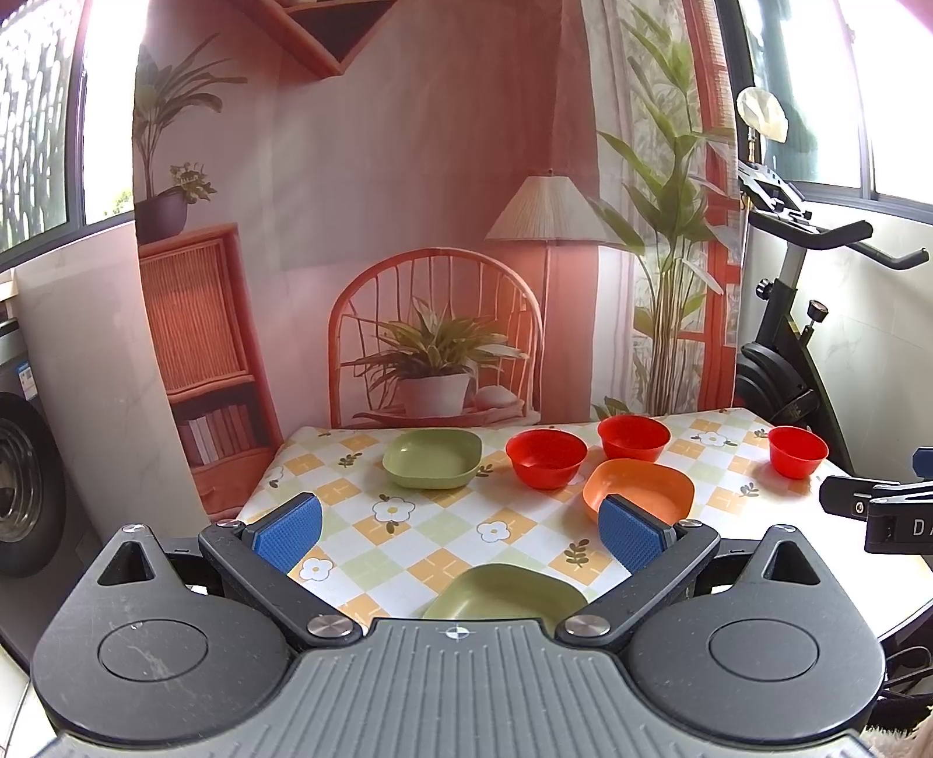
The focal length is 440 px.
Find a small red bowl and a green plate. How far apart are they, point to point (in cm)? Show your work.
Small red bowl: at (558, 456), depth ≈ 66.5 cm
Green plate: at (423, 459), depth ≈ 70.7 cm
Gap in the image plane ≈ 21.5 cm
Depth gap = 70.7 - 66.5 = 4.2 cm
Straight-line distance = sqrt(gap in the image plane^2 + depth gap^2) = sqrt(21.5^2 + 4.2^2) = 21.9 cm
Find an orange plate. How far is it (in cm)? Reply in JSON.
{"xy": [659, 490], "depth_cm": 57.7}
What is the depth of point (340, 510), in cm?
59.2
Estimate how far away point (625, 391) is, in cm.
94.1
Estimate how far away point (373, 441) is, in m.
0.784
